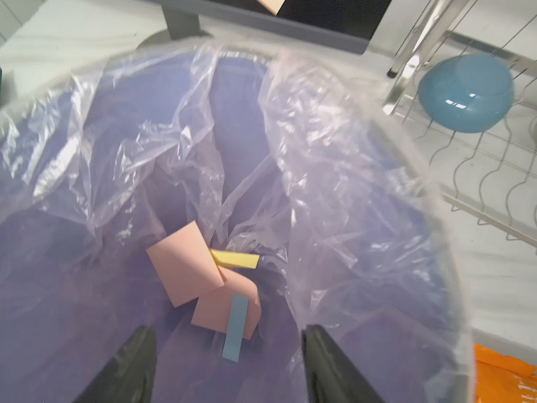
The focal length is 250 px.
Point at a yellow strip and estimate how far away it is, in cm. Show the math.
Location: (237, 259)
Endpoints: (213, 257), (257, 263)
Size in pixels = sqrt((257 - 213)**2 + (263 - 257)**2) = 44 px
Physical size ~ 5.0 cm
Distance = focal length * physical size / size in pixels = 250 * 5.0 / 44 = 28.4 cm
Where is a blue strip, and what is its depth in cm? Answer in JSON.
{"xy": [235, 328], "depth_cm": 27.5}
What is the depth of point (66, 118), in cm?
15.4
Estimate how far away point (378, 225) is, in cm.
13.8
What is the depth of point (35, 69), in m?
0.527
